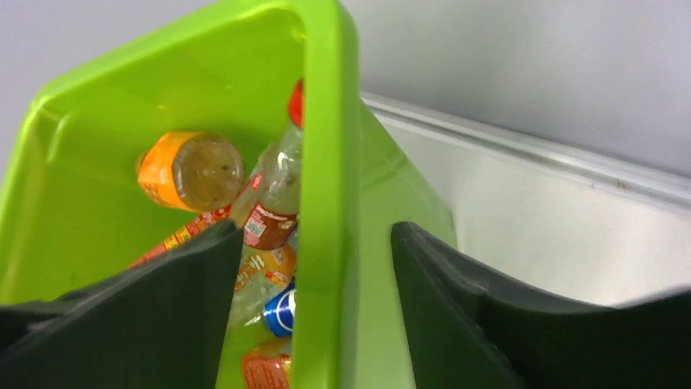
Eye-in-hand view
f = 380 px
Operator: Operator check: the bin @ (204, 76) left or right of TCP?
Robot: Left.
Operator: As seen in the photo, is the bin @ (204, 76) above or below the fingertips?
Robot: Above.
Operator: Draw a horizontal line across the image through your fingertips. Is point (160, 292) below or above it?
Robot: Below.
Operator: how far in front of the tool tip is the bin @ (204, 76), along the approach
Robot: ~129 mm.
